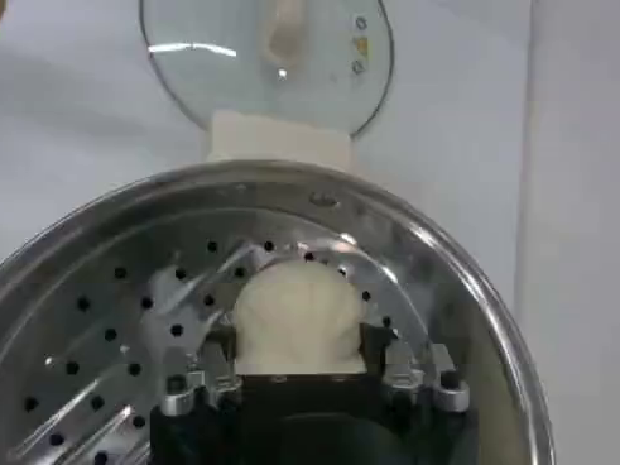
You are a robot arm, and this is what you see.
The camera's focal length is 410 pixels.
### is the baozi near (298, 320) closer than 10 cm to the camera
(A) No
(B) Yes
A

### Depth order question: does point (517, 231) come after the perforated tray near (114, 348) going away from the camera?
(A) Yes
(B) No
A

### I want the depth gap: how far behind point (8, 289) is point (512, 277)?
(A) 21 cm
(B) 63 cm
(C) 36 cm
C

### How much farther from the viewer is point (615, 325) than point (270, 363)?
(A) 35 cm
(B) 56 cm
A

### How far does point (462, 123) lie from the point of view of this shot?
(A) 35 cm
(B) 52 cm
B

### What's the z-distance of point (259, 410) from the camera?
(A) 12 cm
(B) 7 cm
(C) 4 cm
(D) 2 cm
A

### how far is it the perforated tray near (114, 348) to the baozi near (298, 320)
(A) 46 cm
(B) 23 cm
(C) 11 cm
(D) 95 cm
C

